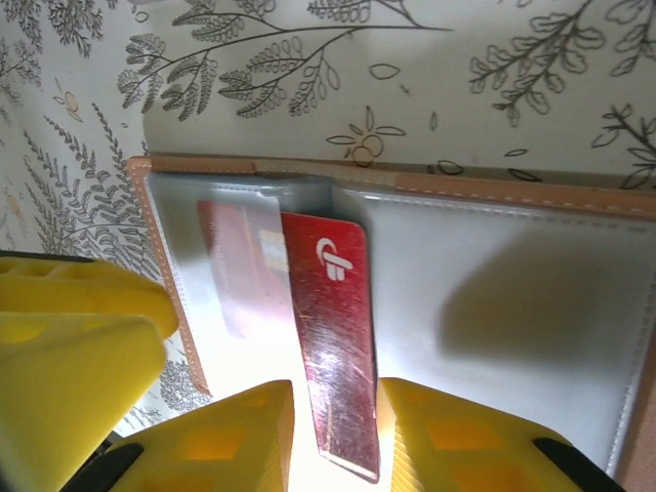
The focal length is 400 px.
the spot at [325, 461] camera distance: 14 cm.
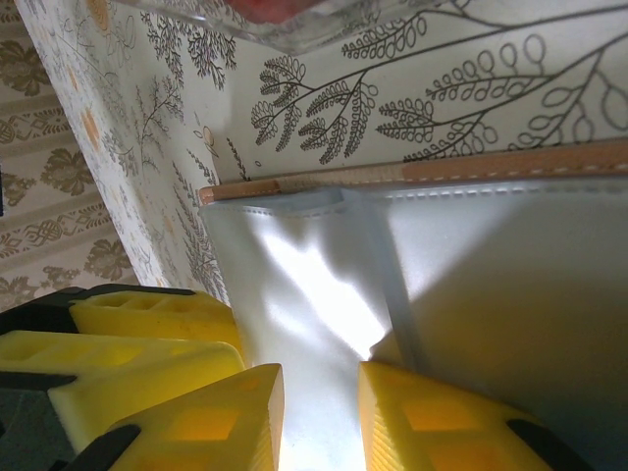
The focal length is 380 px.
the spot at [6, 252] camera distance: 52 cm.
